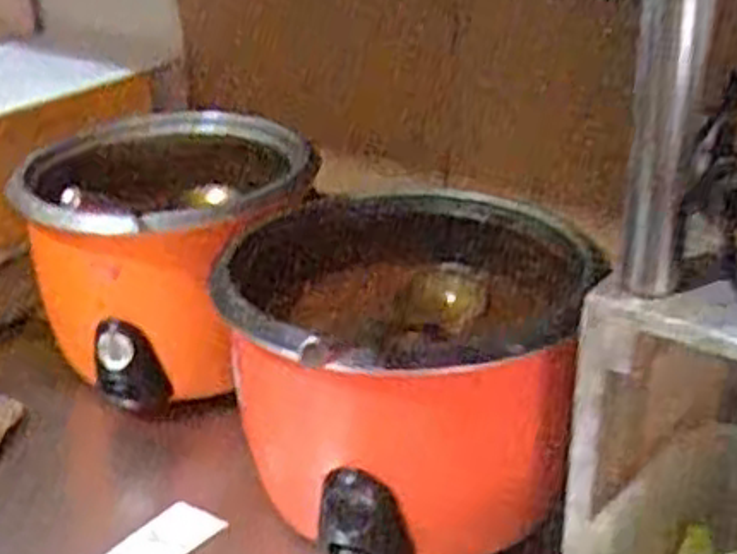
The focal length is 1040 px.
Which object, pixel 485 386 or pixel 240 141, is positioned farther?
pixel 240 141

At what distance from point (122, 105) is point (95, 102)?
0.03 m

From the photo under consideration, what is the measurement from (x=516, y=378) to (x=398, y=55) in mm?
411

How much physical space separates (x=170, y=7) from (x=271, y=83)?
0.17 metres

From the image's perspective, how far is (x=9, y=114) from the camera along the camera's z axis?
1.07 m

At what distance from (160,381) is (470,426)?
32.9cm

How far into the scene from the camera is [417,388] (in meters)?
0.67

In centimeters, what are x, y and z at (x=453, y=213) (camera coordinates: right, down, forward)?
(6.5, -4.9, 82.7)

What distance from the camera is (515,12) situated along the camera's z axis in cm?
78.3

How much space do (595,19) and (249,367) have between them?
1.092 ft

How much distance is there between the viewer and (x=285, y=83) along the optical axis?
1146 millimetres

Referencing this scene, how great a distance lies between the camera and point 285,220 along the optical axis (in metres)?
0.85

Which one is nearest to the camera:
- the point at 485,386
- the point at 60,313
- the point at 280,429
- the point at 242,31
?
the point at 485,386

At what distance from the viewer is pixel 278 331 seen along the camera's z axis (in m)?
0.69

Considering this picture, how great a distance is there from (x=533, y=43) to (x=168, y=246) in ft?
1.05

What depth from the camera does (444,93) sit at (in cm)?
98.6

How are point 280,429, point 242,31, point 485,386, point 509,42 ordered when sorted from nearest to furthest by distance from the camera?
point 485,386 < point 280,429 < point 509,42 < point 242,31

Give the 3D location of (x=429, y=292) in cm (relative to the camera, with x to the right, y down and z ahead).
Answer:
(4.8, 1.2, 83.8)

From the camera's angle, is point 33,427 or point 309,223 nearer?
point 309,223

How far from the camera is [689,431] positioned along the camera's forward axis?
71.9cm

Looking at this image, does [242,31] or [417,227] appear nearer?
[417,227]

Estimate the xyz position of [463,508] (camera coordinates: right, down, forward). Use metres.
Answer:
(0.065, 0.158, 0.717)

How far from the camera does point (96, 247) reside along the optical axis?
0.87 m
